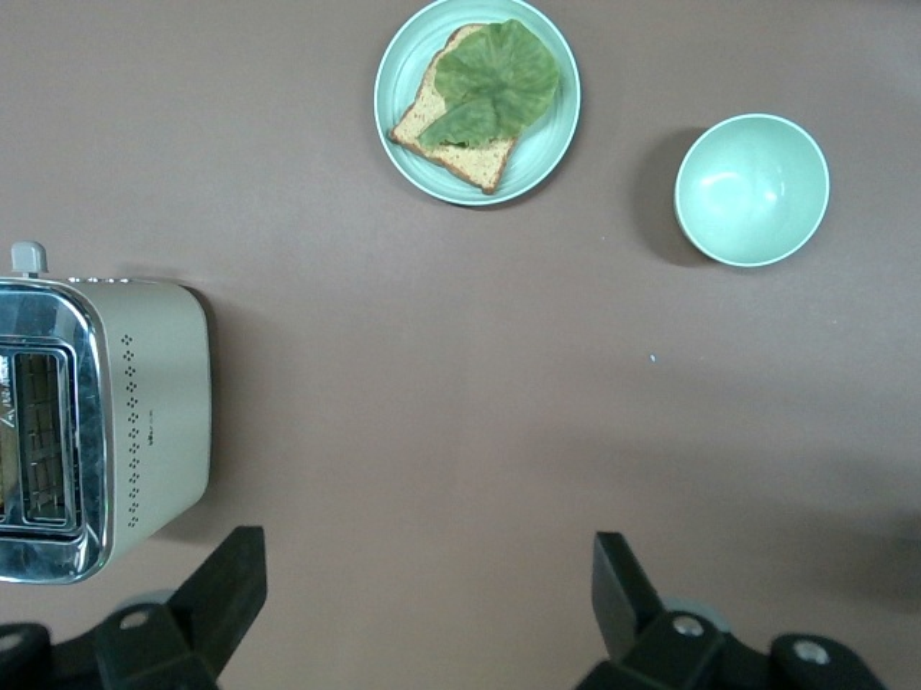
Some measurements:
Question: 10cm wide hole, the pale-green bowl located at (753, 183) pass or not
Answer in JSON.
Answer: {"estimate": false}

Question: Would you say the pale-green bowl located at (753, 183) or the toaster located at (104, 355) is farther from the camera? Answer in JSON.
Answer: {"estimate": "pale-green bowl"}

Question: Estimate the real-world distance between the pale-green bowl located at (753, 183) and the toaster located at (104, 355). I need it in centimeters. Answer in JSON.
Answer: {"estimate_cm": 59.3}

